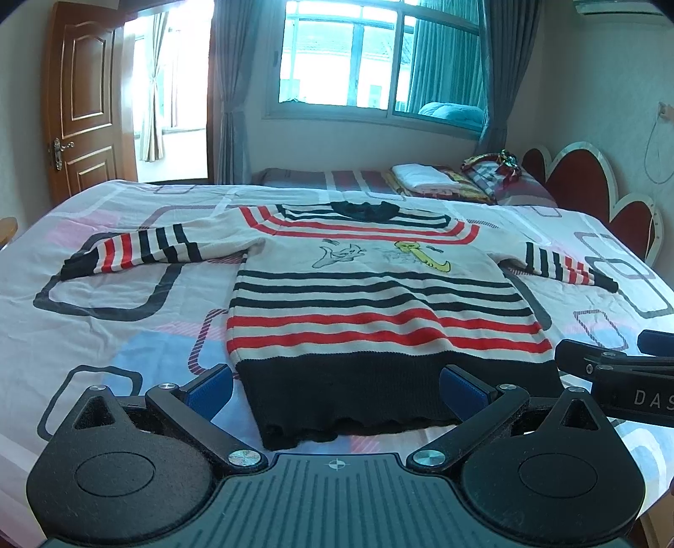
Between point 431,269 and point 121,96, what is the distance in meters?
2.498

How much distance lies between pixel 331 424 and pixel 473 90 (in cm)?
390.6

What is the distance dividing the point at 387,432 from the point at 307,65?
7.568 ft

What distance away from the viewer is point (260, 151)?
1.957m

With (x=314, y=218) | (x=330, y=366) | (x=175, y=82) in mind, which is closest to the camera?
(x=330, y=366)

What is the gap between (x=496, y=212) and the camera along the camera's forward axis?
2.701 ft

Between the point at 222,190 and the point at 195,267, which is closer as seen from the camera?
the point at 195,267

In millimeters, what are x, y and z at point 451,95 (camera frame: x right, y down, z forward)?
(1326, -2316, 2991)

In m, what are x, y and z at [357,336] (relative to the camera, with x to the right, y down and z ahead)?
(0.021, 0.049, 0.357)

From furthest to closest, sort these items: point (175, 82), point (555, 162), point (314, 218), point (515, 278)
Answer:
point (175, 82) → point (555, 162) → point (314, 218) → point (515, 278)

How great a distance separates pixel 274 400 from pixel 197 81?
387.1 cm

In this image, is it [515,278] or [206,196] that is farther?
[206,196]

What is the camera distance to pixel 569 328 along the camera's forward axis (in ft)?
1.329

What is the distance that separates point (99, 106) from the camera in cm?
135.9

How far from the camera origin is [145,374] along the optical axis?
0.276 meters

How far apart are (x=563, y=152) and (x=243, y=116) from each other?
2.209m

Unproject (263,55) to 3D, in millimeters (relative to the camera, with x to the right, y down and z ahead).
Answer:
(-496, -1561, 1602)

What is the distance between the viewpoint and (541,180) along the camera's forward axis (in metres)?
1.919

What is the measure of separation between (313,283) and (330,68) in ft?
6.855

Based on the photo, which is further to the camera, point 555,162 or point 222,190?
point 555,162

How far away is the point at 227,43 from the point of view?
1400 millimetres

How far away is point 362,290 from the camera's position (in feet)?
1.416

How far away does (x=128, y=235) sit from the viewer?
497mm
